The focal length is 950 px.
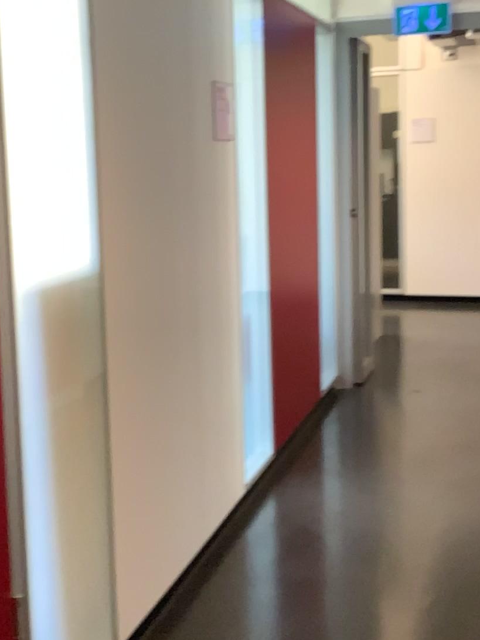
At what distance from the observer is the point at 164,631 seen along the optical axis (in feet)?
9.56

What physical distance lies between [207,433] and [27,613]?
132cm

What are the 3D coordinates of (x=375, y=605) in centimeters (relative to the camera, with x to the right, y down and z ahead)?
(43, 90, 305)

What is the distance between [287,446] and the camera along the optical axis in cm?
464

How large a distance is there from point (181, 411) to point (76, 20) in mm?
1360

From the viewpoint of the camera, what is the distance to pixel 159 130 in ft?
9.51

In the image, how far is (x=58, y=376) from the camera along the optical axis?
2.33m

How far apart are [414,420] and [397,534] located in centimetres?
151

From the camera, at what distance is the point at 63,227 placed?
2.33 metres

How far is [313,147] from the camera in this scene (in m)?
4.93

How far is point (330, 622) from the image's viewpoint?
2949mm

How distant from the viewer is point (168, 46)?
2942 millimetres

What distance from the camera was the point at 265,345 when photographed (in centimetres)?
418

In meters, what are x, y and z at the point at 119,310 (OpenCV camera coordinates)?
(-0.34, -0.03, 2.67)

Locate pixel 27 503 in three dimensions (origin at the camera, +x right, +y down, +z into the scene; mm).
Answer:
(-486, 420, 2194)
